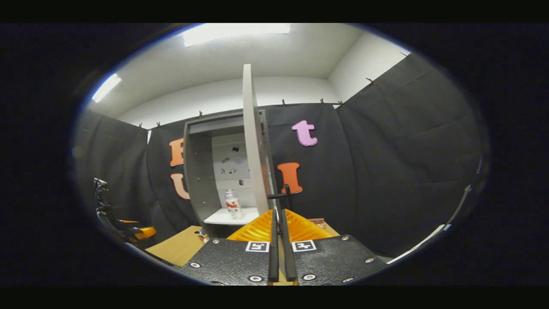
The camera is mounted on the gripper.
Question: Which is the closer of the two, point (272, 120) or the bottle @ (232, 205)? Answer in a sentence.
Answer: The bottle @ (232, 205) is nearer the lens.

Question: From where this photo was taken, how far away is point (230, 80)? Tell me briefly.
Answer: 118.6 centimeters, roughly.

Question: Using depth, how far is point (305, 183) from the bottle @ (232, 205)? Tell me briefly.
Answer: Straight line: 64.1 centimeters.

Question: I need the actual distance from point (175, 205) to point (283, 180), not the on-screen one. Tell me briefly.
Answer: Around 112.0 centimeters.

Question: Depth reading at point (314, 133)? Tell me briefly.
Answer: Roughly 108.4 centimeters from the viewpoint.

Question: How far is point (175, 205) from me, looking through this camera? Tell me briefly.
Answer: 92.8 centimeters or so.

